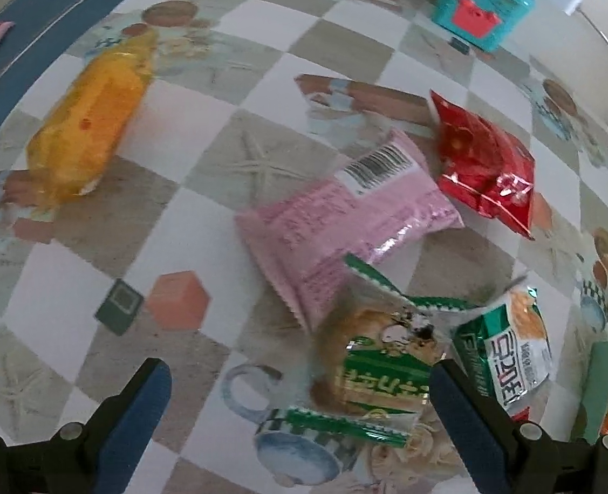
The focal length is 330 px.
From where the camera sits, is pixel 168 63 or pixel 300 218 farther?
pixel 168 63

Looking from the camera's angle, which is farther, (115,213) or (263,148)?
(263,148)

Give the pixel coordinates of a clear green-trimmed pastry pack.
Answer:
[375,363]

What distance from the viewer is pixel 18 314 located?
13.3 centimetres

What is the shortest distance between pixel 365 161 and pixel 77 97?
0.146 m

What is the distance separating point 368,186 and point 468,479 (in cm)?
17.3

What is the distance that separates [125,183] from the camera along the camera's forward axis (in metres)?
0.164

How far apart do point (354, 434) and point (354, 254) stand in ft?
0.271

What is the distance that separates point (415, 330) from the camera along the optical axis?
12.8 centimetres

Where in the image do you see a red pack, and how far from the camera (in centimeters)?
(483, 164), 15.6 centimeters

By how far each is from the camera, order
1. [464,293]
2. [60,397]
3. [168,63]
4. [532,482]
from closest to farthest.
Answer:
[532,482]
[60,397]
[464,293]
[168,63]

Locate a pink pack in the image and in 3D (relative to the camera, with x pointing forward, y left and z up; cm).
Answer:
(342, 228), at (13.5, -1.6, 0.7)

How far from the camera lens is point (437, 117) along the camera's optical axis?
0.676 feet

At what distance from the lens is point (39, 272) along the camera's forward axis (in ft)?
0.466

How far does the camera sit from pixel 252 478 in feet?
0.424

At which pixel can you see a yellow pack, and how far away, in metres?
(89,126), 0.125 metres

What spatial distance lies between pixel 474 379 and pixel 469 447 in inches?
3.17

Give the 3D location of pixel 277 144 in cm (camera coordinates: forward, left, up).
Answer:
(18.2, 1.5, 5.8)

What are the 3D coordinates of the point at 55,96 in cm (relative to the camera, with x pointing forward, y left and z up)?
(17.6, 18.2, 11.6)

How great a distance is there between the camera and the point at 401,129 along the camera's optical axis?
19.8 cm

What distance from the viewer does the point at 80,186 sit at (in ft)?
0.433
